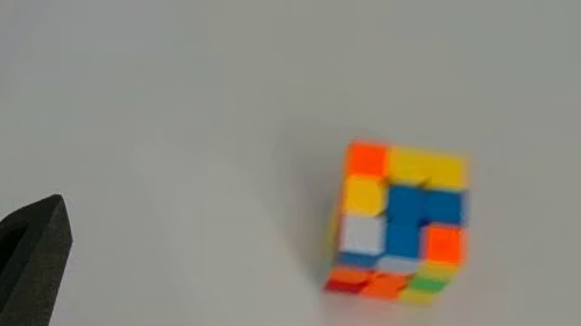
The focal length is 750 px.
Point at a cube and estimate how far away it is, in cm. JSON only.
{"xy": [404, 185], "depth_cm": 33.8}
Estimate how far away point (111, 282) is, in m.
0.364
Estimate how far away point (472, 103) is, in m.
0.447
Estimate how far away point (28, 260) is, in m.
0.109
